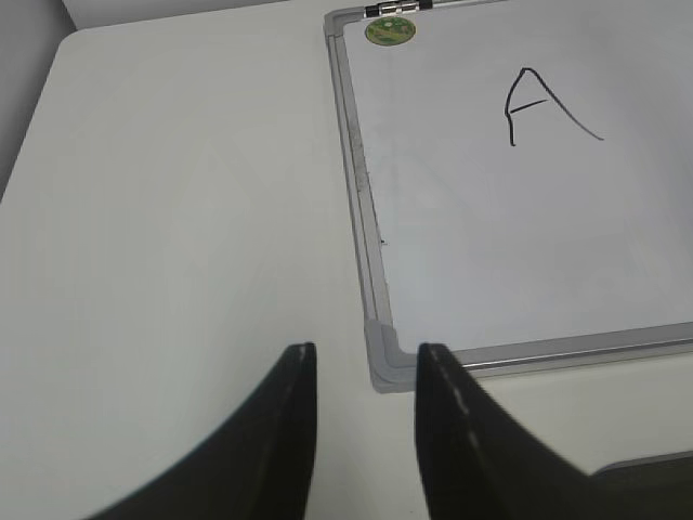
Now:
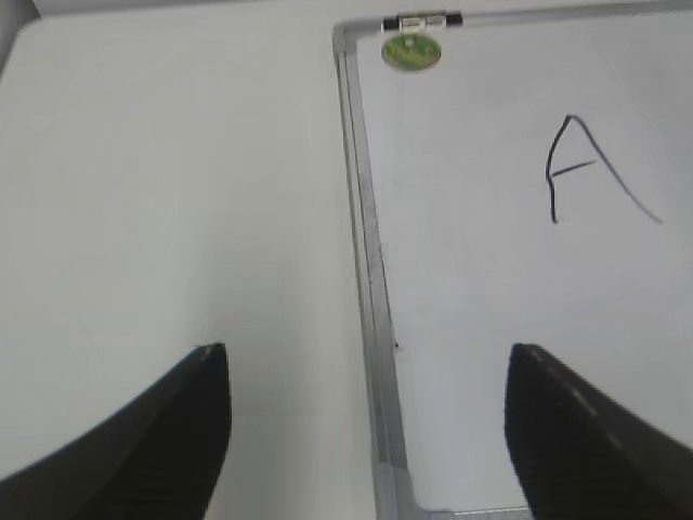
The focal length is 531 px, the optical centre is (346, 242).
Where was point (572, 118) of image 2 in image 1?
[527, 70]
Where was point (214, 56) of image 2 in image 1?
[225, 47]
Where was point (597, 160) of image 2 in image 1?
[548, 99]
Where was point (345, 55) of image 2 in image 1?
[335, 38]
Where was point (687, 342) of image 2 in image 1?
[625, 223]
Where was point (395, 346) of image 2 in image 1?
[381, 242]
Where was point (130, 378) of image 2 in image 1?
[163, 277]
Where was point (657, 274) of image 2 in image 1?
[600, 176]
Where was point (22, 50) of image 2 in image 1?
[65, 53]
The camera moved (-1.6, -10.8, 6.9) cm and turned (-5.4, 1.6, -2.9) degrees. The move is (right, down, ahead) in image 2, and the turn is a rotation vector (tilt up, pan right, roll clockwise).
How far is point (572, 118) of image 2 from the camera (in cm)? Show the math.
Same point in image 1: (527, 70)
Lens distortion: small
Without the rotation = (527, 70) rotated by (5.4, -1.6, 2.9) degrees = (527, 24)
Disparity in y = 24 - 118 = -94 px
Pixels from centre = 24 - 242 = -218 px
Depth = (focal length * move down - pixels from centre * move ahead) / disparity = (531 * (-10.8) - (-218) * 6.9) / (-94) = (-5734.8 - (-1504.2)) / (-94) = -4230.6 / (-94) = 45.0 cm
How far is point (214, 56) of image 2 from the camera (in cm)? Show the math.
Same point in image 1: (225, 47)
Lens distortion: small
Without the rotation = (225, 47) rotated by (5.4, -1.6, 2.9) degrees = (216, -20)
Disparity in y = -20 - 56 = -76 px
Pixels from centre = -20 - 242 = -262 px
Depth = (focal length * move down - pixels from centre * move ahead) / disparity = (531 * (-10.8) - (-262) * 6.9) / (-76) = (-5734.8 - (-1807.8)) / (-76) = -3927 / (-76) = 51.7 cm
